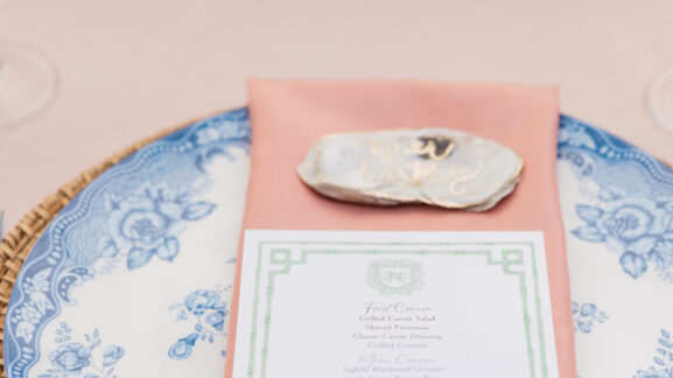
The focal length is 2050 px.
[request] Checking: how far is the oyster shell from my camera right now in cm? No need to be exact. Spell it out.
[reply] Eighty-five centimetres.
[request] What's the camera depth reading for the coral pink napkin in cm? No need to be exact. Spell it out.
[reply] Eighty-four centimetres.
[request] the camera and point <260, 125> more than 70 centimetres apart? (Y/N)
[reply] Y.
[request] So which is further, point <18, 149> or point <391, 247>?
[reply] Point <18, 149>.
